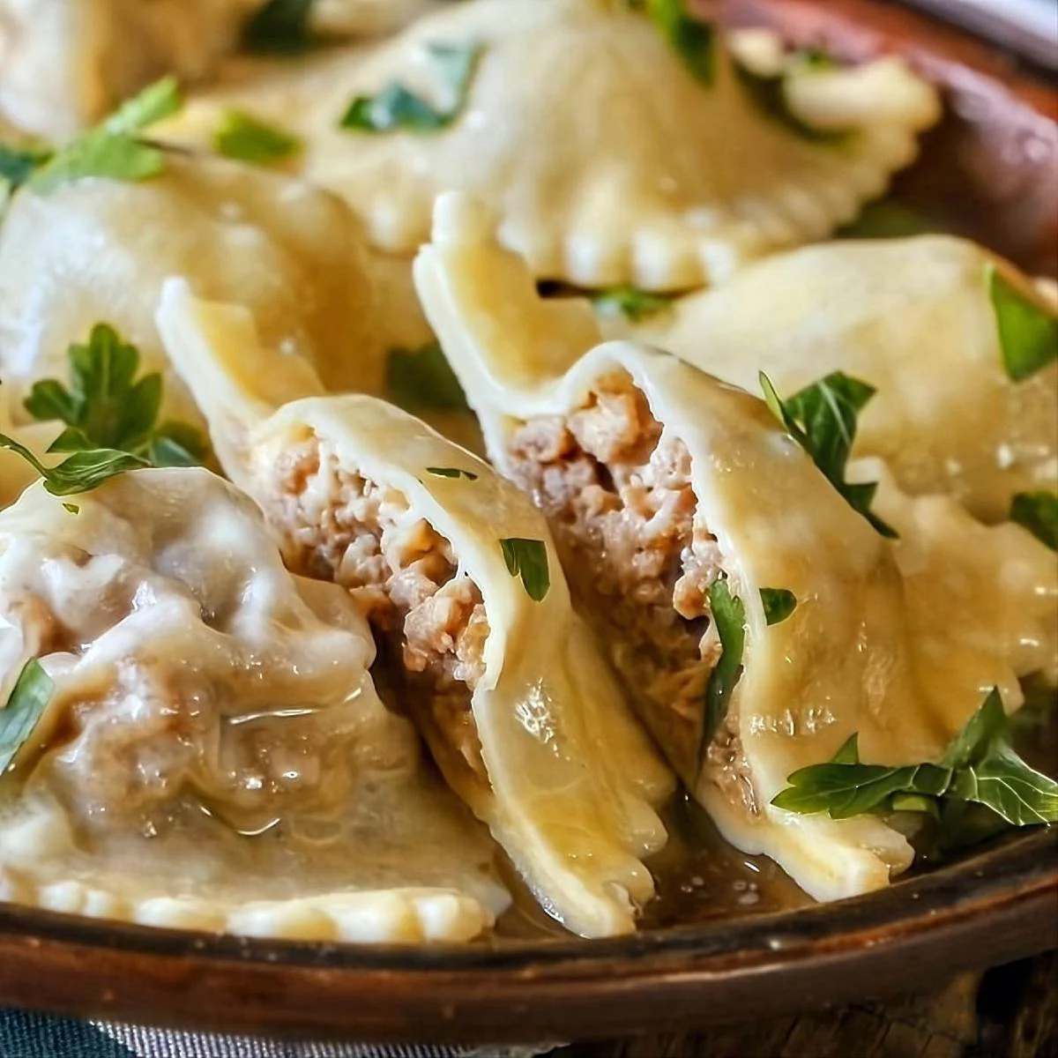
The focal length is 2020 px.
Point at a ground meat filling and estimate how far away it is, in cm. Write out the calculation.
Position in the image: (631, 550)
Edges: (591, 395), (692, 778)
Size in the image = sqrt((692 - 591)^2 + (778 - 395)^2) = 396 px
Physical size ≈ 3.2 cm
Depth = focal length * physical size / size in the image = 2020 * 3.2 / 396 = 16.3 cm
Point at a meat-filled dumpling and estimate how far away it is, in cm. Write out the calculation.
Position in the image: (444, 614)
Edges: (180, 280), (651, 894)
Size in the image = sqrt((651 - 180)^2 + (894 - 280)^2) = 774 px
Physical size ≈ 5.9 cm
Depth = focal length * physical size / size in the image = 2020 * 5.9 / 774 = 15.4 cm
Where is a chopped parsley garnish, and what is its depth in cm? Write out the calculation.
Position in the image: (113, 406)
Edges: (46, 379), (202, 459)
Size in the image = sqrt((202 - 46)^2 + (459 - 379)^2) = 175 px
Physical size ≈ 1.6 cm
Depth = focal length * physical size / size in the image = 2020 * 1.6 / 175 = 18.5 cm
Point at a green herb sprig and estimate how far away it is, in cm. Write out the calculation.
Position in the image: (728, 658)
Edges: (700, 757), (726, 582)
Size in the image = sqrt((726 - 700)^2 + (757 - 582)^2) = 177 px
Physical size ≈ 1.4 cm
Depth = focal length * physical size / size in the image = 2020 * 1.4 / 177 = 16.0 cm
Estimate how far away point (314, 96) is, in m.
0.230
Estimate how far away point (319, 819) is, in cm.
14.7
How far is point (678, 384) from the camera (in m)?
0.156
